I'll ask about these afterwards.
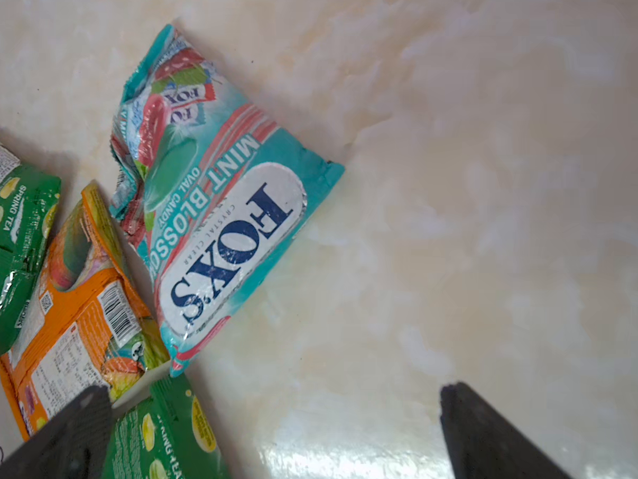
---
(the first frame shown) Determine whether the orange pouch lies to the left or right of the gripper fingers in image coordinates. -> left
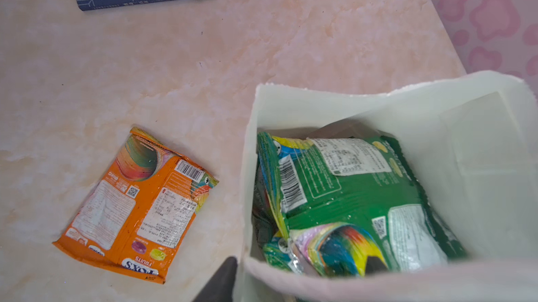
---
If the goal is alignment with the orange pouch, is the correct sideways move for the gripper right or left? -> left
